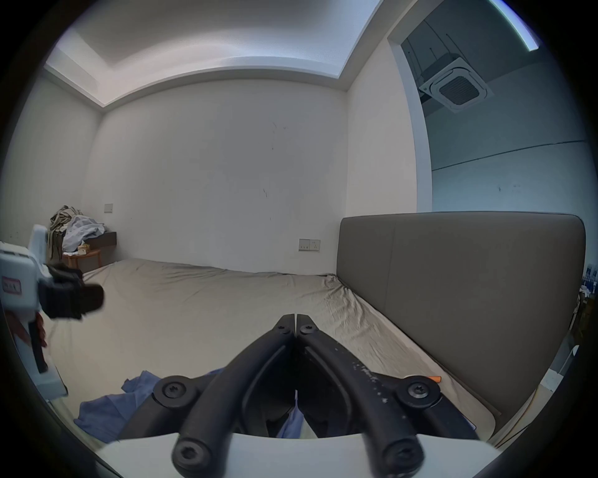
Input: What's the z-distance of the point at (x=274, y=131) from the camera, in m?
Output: 1.343 meters
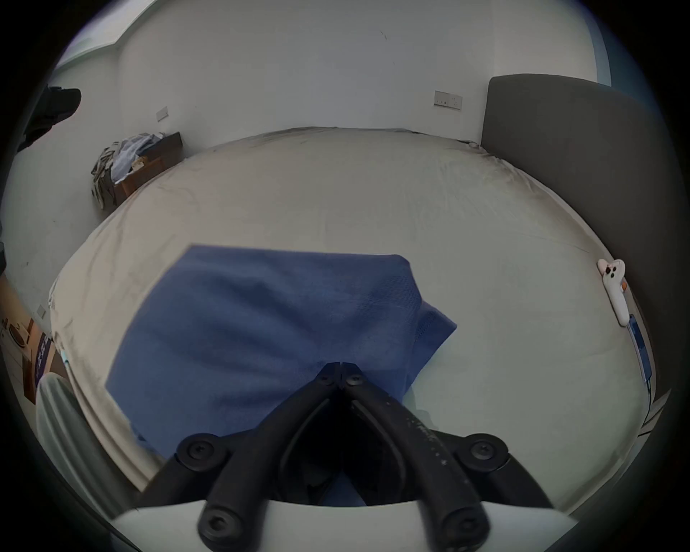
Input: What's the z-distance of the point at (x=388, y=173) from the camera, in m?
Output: 0.400 meters
